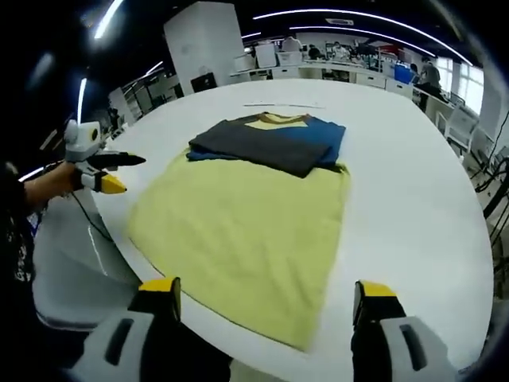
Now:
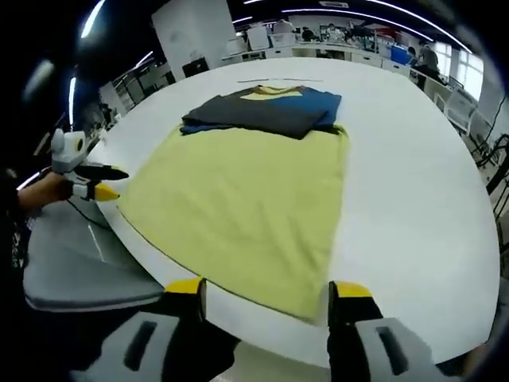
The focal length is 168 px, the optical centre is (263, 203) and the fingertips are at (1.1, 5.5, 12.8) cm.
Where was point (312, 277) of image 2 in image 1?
[307, 313]
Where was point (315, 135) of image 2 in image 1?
[317, 173]
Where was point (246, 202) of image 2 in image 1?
[249, 240]
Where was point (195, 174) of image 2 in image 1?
[200, 206]
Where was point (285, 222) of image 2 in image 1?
[284, 262]
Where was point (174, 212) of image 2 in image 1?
[180, 240]
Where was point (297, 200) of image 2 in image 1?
[297, 240]
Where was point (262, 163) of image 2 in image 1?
[265, 201]
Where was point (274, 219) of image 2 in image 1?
[274, 258]
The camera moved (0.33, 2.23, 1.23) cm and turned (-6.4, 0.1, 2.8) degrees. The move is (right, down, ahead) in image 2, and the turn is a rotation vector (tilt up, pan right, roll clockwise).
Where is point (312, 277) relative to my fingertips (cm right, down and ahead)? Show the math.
Same point in image 1: (307, 313)
Lens distortion: too large to triangulate
Depth ≈ 12.0 cm
Right of the camera ≈ 3.9 cm
Down from the camera ≈ 5.8 cm
From the fingertips = (right, down, depth) - fingertips = (3.9, 5.8, 12.0) - (1.1, 5.5, 12.8) = (2.8, 0.3, -0.8) cm
Would the fingertips close on that exact spot? maybe
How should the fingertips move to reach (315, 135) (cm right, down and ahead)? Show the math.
Same point in image 1: (317, 173)
Lens distortion: too large to triangulate
Depth ≈ 21.7 cm
Right of the camera ≈ 7.4 cm
Down from the camera ≈ -9.7 cm
From the fingertips = (right, down, depth) - fingertips = (7.4, -9.7, 21.7) - (1.1, 5.5, 12.8) = (6.3, -15.2, 8.9) cm
Would the fingertips close on that exact spot? no
